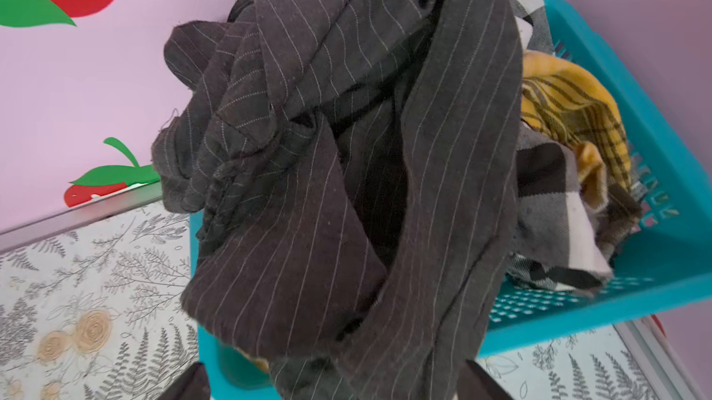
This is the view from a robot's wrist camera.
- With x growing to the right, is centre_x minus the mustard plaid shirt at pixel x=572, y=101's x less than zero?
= yes
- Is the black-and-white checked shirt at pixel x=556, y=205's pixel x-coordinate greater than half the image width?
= yes
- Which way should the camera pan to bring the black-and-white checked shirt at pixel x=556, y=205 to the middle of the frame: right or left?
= right
